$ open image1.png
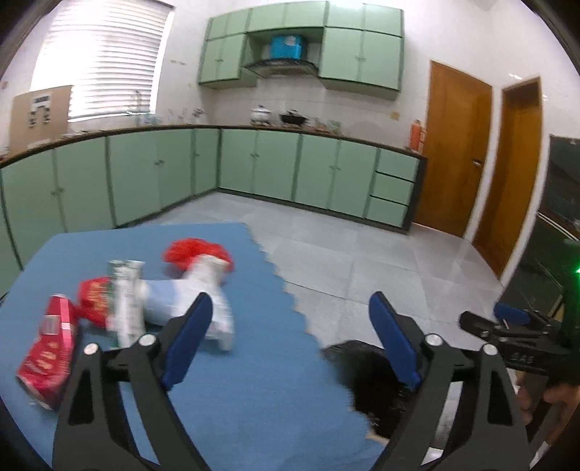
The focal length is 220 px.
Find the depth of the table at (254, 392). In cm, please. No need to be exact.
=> roughly 17 cm
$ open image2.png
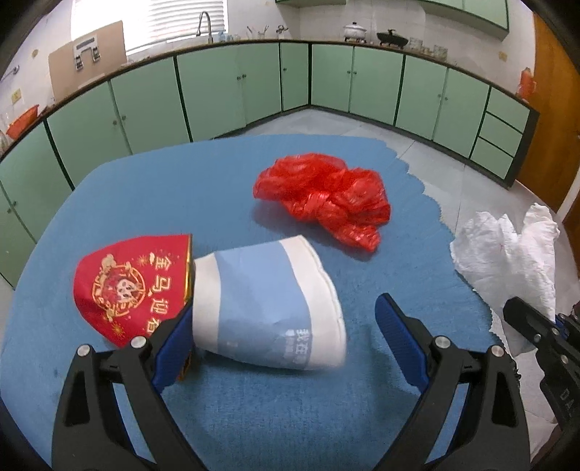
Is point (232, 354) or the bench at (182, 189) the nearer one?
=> point (232, 354)
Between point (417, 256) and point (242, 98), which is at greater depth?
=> point (242, 98)
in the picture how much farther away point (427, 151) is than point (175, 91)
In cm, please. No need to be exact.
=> roughly 42 cm
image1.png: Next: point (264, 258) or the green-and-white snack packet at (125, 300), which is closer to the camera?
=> the green-and-white snack packet at (125, 300)
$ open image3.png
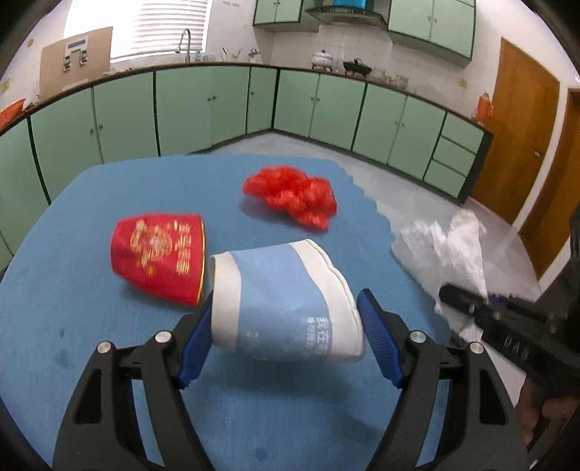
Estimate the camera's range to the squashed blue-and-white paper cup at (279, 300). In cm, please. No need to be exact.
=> roughly 10 cm
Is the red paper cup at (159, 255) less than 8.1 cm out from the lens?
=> no
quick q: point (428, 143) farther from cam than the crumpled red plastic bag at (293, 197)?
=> yes
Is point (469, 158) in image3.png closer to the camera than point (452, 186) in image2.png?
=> no
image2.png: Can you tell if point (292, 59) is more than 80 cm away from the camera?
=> yes
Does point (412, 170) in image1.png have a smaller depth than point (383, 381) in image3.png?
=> no
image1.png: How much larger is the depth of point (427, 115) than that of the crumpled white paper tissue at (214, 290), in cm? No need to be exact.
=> roughly 166 cm
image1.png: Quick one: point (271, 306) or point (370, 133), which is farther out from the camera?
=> point (370, 133)
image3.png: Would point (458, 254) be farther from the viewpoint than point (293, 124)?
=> no
